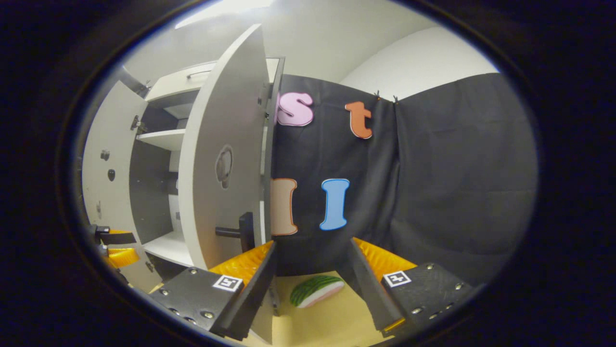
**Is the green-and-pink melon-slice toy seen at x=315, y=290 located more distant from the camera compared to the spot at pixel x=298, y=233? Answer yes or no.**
No.

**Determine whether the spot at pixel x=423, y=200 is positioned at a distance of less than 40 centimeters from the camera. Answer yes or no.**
No.

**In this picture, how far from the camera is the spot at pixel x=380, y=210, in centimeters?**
Somewhere near 85.1 centimeters.

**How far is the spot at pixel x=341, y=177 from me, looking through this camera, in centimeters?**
Close to 78.5 centimeters.

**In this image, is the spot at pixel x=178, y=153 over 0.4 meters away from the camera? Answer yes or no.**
Yes.

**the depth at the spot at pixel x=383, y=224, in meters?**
0.855 meters or so.

